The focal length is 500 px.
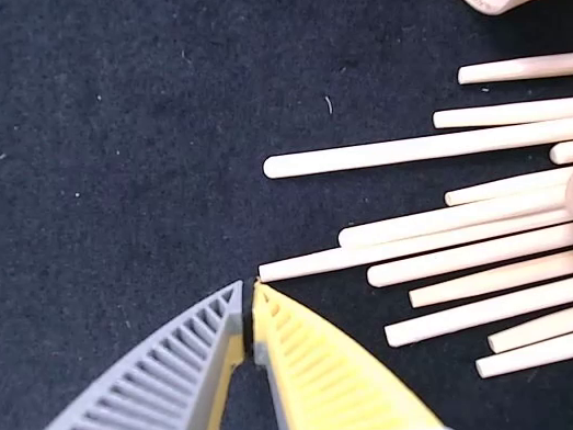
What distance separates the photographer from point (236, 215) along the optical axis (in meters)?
0.135

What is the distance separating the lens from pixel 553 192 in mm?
128

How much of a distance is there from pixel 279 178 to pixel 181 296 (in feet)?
0.136

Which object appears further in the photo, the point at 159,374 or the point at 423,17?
the point at 423,17

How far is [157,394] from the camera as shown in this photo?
88 mm

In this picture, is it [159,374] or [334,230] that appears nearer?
[159,374]

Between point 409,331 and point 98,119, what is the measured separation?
4.01 inches

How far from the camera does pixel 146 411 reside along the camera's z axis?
82 mm

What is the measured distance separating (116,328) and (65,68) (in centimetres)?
7.4

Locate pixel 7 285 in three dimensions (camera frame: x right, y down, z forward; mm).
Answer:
(-76, 19, 134)

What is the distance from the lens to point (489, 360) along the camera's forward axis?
12.8cm

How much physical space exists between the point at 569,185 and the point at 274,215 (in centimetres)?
7.4

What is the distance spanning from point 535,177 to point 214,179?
0.084 metres

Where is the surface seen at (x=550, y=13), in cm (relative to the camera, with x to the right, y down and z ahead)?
(7.2, -5.5, 13.9)

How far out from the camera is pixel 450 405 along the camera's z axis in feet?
0.421

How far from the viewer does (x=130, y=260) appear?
134 mm

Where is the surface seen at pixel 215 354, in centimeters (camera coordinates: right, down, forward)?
(-1.4, 2.8, 9.9)

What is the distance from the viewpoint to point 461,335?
13.0 centimetres

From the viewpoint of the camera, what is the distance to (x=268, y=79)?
139 millimetres

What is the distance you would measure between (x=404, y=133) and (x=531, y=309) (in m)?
0.056
